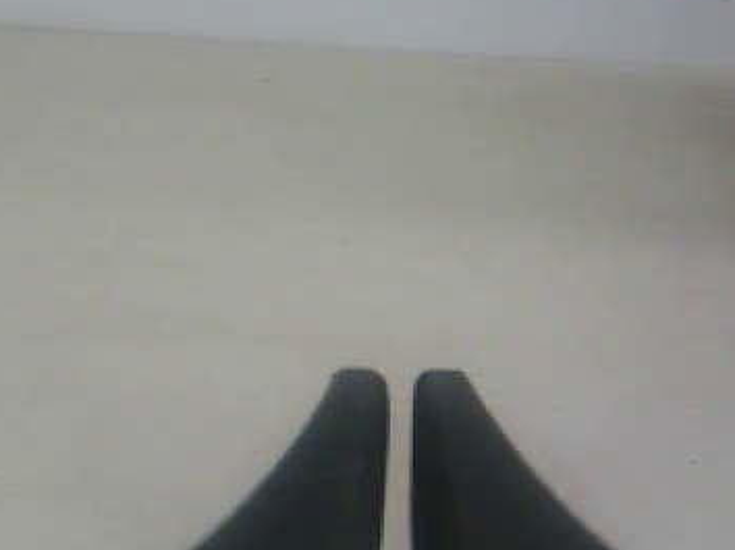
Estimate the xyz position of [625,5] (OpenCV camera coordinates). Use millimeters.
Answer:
(167, -175, 647)

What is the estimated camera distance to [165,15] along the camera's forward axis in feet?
2.17

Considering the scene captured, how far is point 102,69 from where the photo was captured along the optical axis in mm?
623

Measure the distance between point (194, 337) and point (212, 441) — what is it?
5.9 cm

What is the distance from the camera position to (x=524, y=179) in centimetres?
53.2

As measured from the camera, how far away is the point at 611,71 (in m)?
0.65

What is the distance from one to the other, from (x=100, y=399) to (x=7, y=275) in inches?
3.74

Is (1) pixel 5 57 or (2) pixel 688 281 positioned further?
(1) pixel 5 57

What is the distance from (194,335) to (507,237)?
0.16 metres

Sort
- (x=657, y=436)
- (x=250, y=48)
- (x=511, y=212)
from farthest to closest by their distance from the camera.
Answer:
(x=250, y=48) → (x=511, y=212) → (x=657, y=436)

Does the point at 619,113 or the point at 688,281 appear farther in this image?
the point at 619,113

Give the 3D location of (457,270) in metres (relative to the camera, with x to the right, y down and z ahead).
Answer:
(0.041, -0.002, 0.462)

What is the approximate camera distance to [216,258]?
18.30 inches

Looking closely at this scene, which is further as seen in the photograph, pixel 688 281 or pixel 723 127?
pixel 723 127

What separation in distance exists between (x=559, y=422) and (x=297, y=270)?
5.46 inches

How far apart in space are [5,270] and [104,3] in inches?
10.60

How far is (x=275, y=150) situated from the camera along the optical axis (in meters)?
0.55

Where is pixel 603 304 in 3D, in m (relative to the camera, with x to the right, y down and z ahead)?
(0.103, 0.013, 0.445)

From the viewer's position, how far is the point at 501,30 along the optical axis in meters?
0.66

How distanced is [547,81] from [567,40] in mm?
47

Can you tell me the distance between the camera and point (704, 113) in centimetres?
60.5

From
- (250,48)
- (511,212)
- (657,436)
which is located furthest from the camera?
(250,48)

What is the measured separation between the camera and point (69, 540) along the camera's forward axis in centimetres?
33.7
